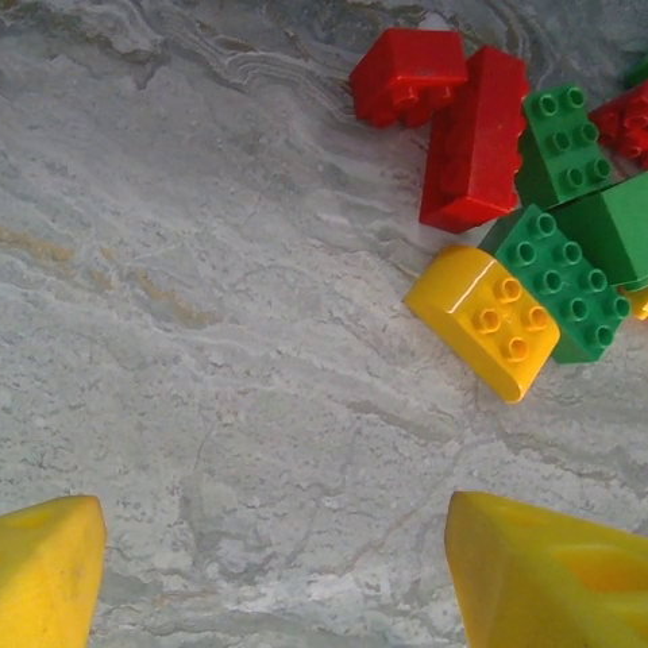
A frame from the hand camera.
Question: The arm sets a ruler down so it separates the green lego at x=566, y=168 from the yellow lego at x=467, y=297. Which side of the ruler is the yellow lego at x=467, y=297 on in the image, left or right?
Answer: Left

Question: As a shutter curtain closes across the frame starting from the right, which is hidden last, the yellow lego at x=467, y=297 or the green lego at x=566, y=168?
Answer: The yellow lego

Question: Would a line sliding down from the top of the photo reach the yellow lego at x=467, y=297 before the green lego at x=566, y=168?
Answer: No

